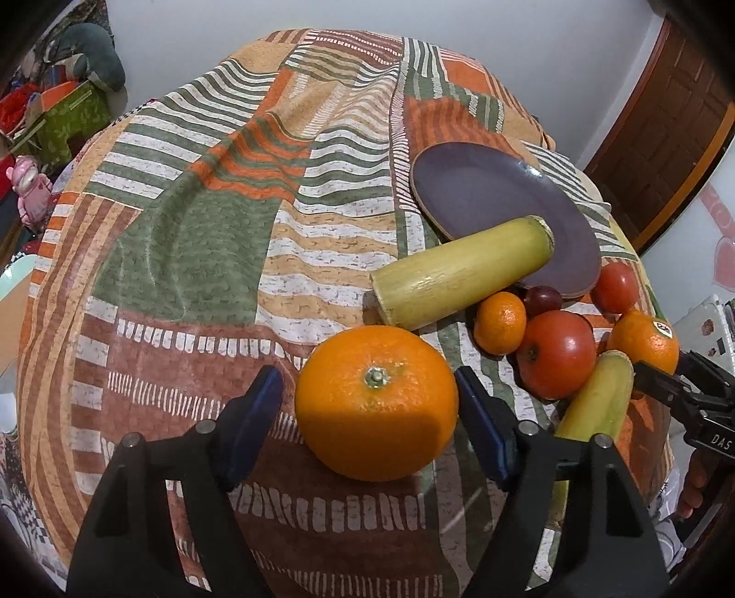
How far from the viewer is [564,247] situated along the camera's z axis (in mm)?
211

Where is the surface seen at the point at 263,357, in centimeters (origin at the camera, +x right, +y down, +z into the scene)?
(-4.7, 2.7, 11.8)

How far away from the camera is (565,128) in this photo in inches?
52.23

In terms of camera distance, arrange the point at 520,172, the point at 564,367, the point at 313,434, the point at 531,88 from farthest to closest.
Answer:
the point at 531,88, the point at 520,172, the point at 564,367, the point at 313,434

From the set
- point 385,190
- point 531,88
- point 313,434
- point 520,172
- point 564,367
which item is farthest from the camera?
point 531,88

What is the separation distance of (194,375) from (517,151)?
16.73 inches

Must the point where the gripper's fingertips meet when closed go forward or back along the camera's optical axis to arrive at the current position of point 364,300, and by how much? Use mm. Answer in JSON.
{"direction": "forward", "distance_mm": 21}

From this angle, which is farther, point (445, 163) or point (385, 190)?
point (445, 163)

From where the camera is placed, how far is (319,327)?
0.136 m

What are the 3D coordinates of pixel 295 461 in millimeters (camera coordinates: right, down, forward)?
(-29, 67, 98)

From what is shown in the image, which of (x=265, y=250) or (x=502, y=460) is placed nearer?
(x=502, y=460)

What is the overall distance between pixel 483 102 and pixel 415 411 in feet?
1.672

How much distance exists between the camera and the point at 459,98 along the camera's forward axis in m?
0.345

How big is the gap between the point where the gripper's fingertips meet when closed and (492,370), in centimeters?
6.8

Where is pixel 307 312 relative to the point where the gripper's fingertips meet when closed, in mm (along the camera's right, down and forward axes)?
(-30, -27, 8)

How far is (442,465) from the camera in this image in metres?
0.103

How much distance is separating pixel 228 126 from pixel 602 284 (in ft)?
1.260

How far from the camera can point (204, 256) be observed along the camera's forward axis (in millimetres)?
140

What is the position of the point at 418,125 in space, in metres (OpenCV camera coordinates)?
(0.055, -0.188, 0.267)

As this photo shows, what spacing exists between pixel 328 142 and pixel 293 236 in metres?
0.122

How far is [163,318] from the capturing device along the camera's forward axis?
121 millimetres

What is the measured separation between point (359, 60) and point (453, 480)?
555 millimetres

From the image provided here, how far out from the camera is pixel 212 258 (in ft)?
0.461

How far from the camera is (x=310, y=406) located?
0.089 meters

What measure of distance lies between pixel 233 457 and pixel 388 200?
0.177 meters

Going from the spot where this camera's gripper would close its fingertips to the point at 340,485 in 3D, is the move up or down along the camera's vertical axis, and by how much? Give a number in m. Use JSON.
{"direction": "down", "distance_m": 0.041}

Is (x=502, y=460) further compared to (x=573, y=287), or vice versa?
(x=573, y=287)
